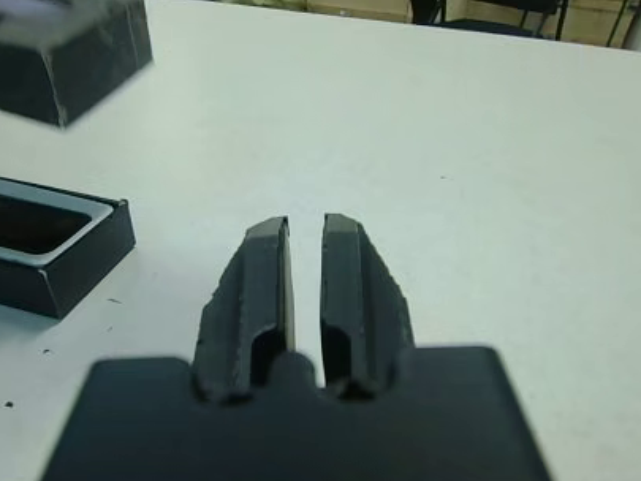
[request] Which is at less depth: the surface at (149, 257) or the surface at (394, 26)?
[reply] the surface at (149, 257)
[request] Which is at less depth: the surface at (204, 111) or the surface at (591, 179)?
[reply] the surface at (591, 179)
[request] Which is at less depth: the surface at (130, 301) or the surface at (38, 431)?
[reply] the surface at (38, 431)
[request] distance camera the surface at (303, 166)
[reply] 27.1 cm
